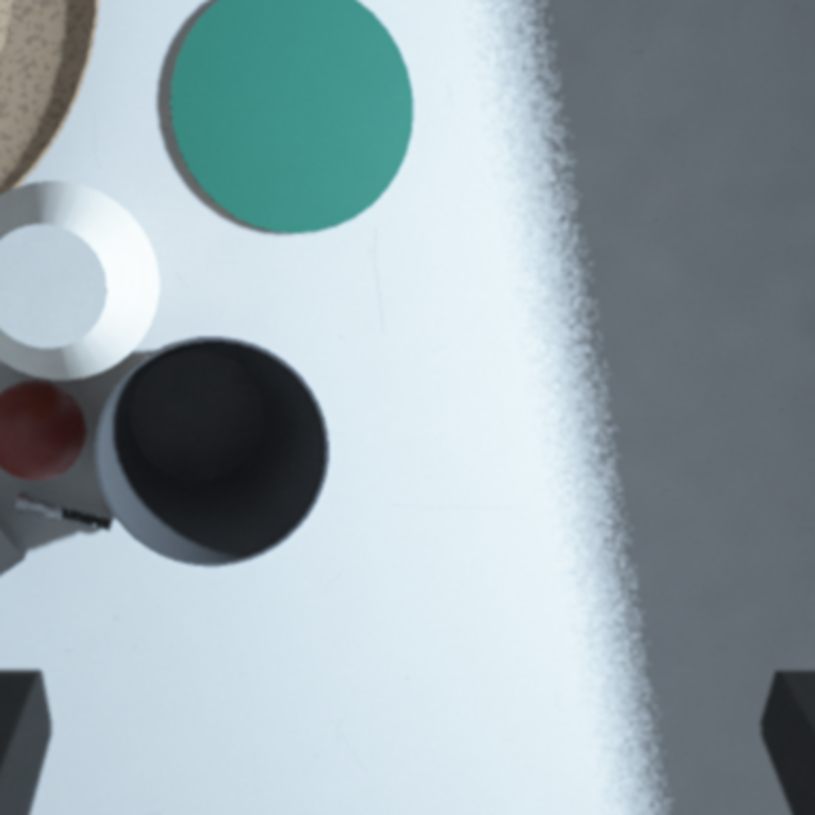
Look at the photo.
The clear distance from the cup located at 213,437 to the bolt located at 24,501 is 26 millimetres.
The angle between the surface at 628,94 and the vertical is 90 degrees.
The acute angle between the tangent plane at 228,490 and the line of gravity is 8 degrees.
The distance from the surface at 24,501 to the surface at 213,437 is 82 millimetres.
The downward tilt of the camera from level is 74 degrees.
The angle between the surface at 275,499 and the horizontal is 84 degrees.
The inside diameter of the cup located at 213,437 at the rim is 77 millimetres.
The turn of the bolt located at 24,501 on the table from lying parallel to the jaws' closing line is 18 degrees.
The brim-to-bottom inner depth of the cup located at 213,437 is 93 millimetres.
